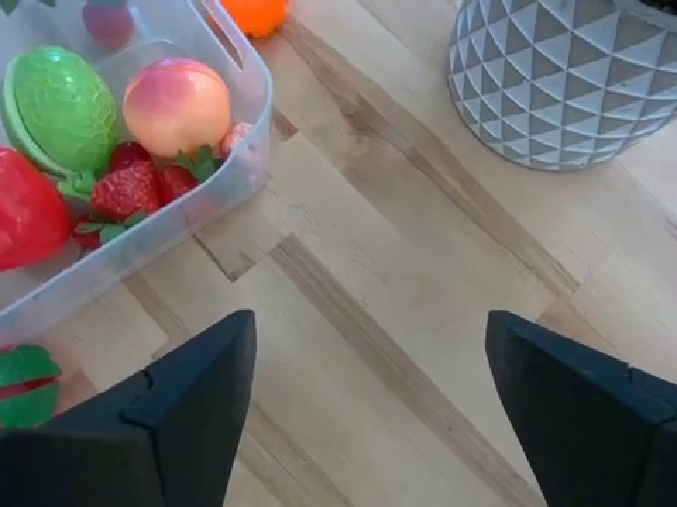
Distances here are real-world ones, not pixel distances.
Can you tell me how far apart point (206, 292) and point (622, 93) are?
0.218 m

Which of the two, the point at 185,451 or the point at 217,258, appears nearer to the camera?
the point at 185,451

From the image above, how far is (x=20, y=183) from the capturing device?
206 mm

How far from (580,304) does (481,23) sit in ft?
0.527

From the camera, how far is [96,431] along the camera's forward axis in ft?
0.181

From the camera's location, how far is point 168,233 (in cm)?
23.1

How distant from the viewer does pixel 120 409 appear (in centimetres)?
6.1

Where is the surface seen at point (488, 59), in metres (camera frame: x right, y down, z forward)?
(0.073, -0.094, 0.222)

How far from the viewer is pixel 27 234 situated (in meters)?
0.209

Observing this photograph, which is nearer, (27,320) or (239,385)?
(239,385)

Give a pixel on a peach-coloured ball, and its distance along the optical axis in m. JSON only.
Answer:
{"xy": [177, 104], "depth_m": 0.224}

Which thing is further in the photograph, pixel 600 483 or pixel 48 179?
pixel 48 179

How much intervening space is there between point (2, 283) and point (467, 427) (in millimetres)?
260

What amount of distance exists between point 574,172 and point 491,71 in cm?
9.4

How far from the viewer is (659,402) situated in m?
0.064

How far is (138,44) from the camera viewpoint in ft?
0.918

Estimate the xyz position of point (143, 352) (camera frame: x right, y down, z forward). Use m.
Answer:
(-0.103, 0.052, 0.242)

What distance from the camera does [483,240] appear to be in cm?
26.4
